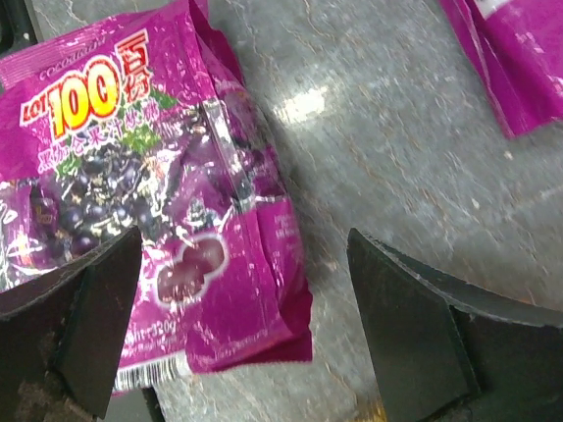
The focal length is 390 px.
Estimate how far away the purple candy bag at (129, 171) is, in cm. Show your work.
Physical span ≈ 16.5 cm
Edge pixels: (100, 22), (169, 377)
Apparent span = √((169 - 100)² + (377 - 22)²) = 362 px
Distance from the camera = focal length · physical span / apparent span = 390 · 16.5 / 362 = 17.8 cm
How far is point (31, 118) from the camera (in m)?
0.19
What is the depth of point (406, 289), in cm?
9.7
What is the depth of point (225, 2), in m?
0.21
